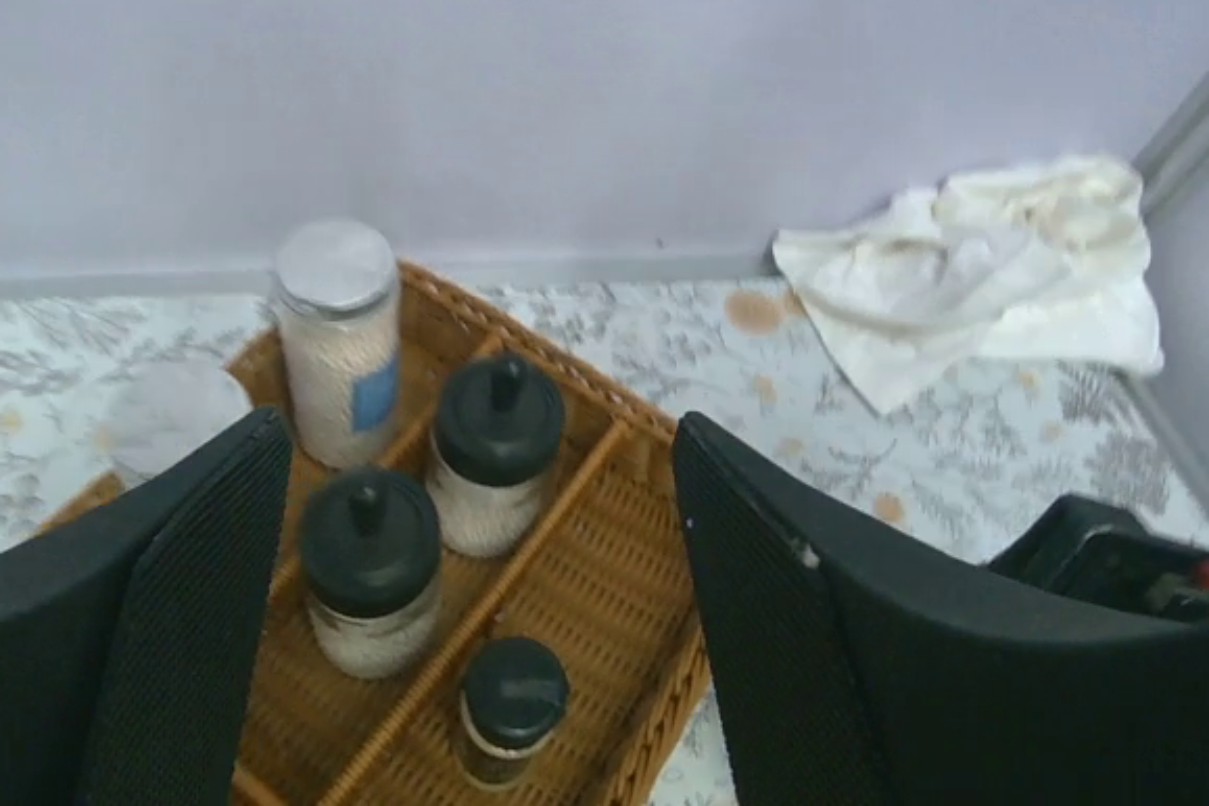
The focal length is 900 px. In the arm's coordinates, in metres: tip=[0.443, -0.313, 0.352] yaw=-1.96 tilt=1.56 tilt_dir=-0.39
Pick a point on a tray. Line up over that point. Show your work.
Tray: pixel (642, 629)
Going straight down, the gripper lands: below the picture
Offset right in the picture: about 0.118 m
Offset up in the picture: about 0.093 m
Picture right, in the arm's axes = (cos(yaw), sin(yaw)) = (cos(-1.96), sin(-1.96)) = (-0.379, -0.925)
Picture up, in the arm's axes = (-sin(yaw), cos(yaw)) = (0.925, -0.379)
Move = offset right * picture right + offset up * picture up = 0.118 * (-0.379, -0.925) + 0.093 * (0.925, -0.379) = (0.041, -0.144) m
Target = tip + move = (0.443, -0.313) + (0.041, -0.144) = (0.484, -0.457) m
Length of the move = sqrt(0.041^2 + (-0.144)^2) = 0.150 m
Lined up before the move (within 0.02 m)? 0.150 >= 0.02, so no
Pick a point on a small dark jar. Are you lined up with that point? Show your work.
Small dark jar: pixel (512, 704)
Going straight down, the gripper lands: below the picture
Offset right in the picture: about 0.034 m
Offset up in the picture: about 0.023 m
Picture right, in the arm's axes = (cos(yaw), sin(yaw)) = (cos(-1.96), sin(-1.96)) = (-0.379, -0.925)
Picture up, in the arm's axes = (-sin(yaw), cos(yaw)) = (0.925, -0.379)
Move = offset right * picture right + offset up * picture up = 0.034 * (-0.379, -0.925) + 0.023 * (0.925, -0.379) = (0.008, -0.040) m
Target = tip + move = (0.443, -0.313) + (0.008, -0.040) = (0.451, -0.353) m
Length of the move = sqrt(0.008^2 + (-0.040)^2) = 0.041 m
Lined up (within 0.02 m)? 0.041 >= 0.02, so no
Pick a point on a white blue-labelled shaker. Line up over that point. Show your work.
White blue-labelled shaker: pixel (339, 337)
Going straight down, the gripper lands: below the picture
Offset right in the picture: about -0.049 m
Offset up in the picture: about 0.179 m
Picture right, in the arm's axes = (cos(yaw), sin(yaw)) = (cos(-1.96), sin(-1.96)) = (-0.379, -0.925)
Picture up, in the arm's axes = (-sin(yaw), cos(yaw)) = (0.925, -0.379)
Move = offset right * picture right + offset up * picture up = -0.049 * (-0.379, -0.925) + 0.179 * (0.925, -0.379) = (0.184, -0.023) m
Target = tip + move = (0.443, -0.313) + (0.184, -0.023) = (0.627, -0.336) m
Length of the move = sqrt(0.184^2 + (-0.023)^2) = 0.185 m
Lined up before the move (within 0.02 m)? 0.185 >= 0.02, so no
